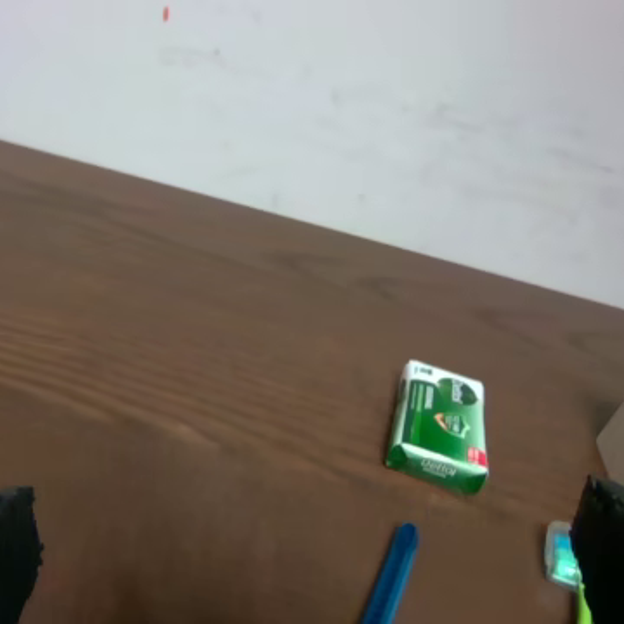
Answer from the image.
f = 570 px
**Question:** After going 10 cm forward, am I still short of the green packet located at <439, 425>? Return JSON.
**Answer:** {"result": true}

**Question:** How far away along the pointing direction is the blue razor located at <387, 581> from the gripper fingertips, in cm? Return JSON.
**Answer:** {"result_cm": 11.6}

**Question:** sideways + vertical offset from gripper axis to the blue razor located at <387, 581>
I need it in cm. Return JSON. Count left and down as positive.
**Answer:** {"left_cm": -4.5, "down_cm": 16.3}

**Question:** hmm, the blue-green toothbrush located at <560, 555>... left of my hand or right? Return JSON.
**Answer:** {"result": "right"}

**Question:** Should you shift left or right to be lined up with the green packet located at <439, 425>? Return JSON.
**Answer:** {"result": "right"}

